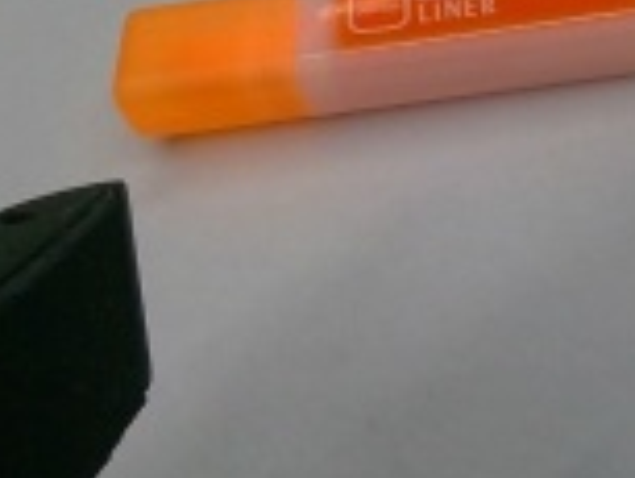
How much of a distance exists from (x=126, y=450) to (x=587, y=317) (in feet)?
0.270

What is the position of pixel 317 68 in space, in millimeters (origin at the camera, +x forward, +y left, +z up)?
(175, -1, 33)

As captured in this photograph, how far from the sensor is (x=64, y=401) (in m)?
0.083

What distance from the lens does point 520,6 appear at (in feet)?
0.545

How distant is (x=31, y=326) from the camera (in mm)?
79

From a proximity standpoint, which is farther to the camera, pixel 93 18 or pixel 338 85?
pixel 93 18

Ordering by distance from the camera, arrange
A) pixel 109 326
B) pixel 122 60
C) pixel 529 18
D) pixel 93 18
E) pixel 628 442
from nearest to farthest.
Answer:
pixel 109 326
pixel 628 442
pixel 529 18
pixel 122 60
pixel 93 18

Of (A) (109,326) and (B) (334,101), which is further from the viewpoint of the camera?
(B) (334,101)

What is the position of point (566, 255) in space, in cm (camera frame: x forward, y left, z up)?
(15.7, -4.5, -0.3)

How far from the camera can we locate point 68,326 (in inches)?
3.28

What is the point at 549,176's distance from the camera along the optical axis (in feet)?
0.543

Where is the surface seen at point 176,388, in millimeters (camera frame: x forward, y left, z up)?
(169, 24, -26)

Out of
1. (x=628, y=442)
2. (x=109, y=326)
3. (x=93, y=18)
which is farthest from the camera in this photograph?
(x=93, y=18)

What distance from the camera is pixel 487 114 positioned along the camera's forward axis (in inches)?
6.96

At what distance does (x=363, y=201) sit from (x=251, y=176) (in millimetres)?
25

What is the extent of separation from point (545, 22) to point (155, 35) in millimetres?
77

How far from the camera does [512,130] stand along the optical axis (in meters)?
0.173

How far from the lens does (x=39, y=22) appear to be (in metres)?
0.230

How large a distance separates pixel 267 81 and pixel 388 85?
0.023m

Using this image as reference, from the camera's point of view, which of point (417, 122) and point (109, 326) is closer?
point (109, 326)

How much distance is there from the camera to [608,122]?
0.548 ft

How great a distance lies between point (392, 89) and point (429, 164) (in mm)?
16
